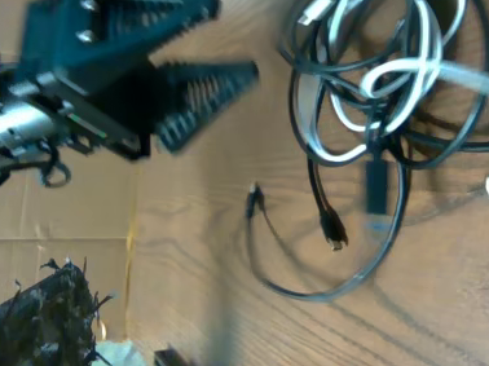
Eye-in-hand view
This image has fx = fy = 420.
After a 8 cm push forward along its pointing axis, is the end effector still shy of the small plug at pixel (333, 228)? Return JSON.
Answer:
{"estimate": true}
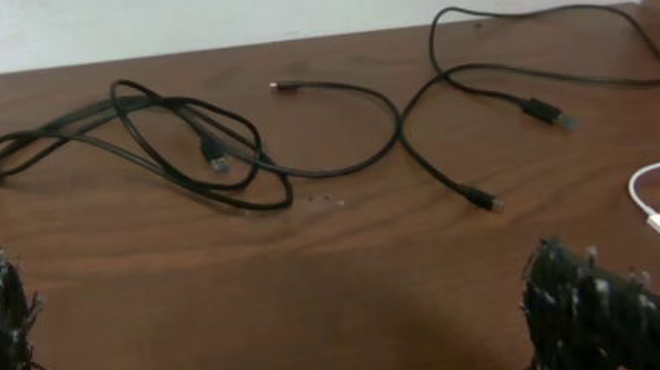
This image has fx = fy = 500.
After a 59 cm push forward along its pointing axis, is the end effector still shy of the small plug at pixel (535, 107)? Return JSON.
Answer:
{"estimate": false}
